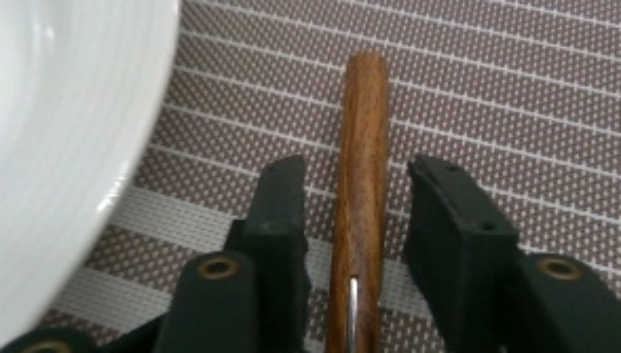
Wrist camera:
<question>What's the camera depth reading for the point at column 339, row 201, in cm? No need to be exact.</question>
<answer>about 9 centimetres</answer>
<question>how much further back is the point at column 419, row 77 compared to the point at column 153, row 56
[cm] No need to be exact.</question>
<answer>about 4 centimetres</answer>
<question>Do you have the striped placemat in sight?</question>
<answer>yes</answer>
